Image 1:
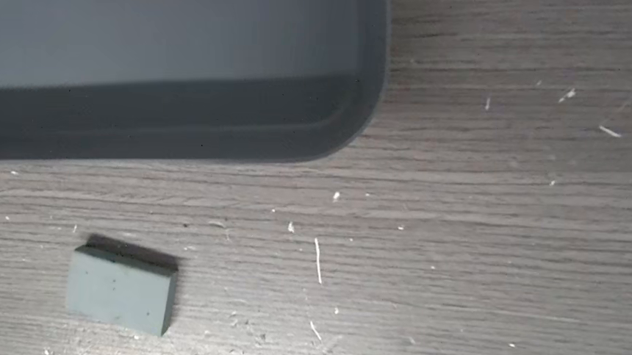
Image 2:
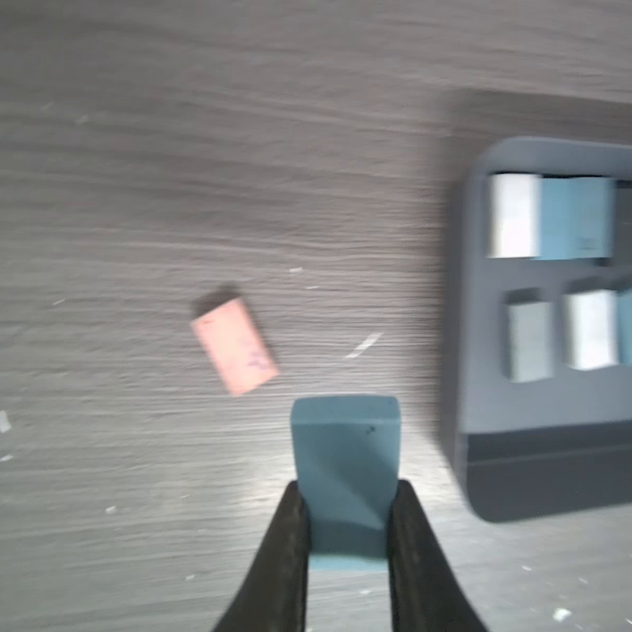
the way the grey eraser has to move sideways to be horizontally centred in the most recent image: left.
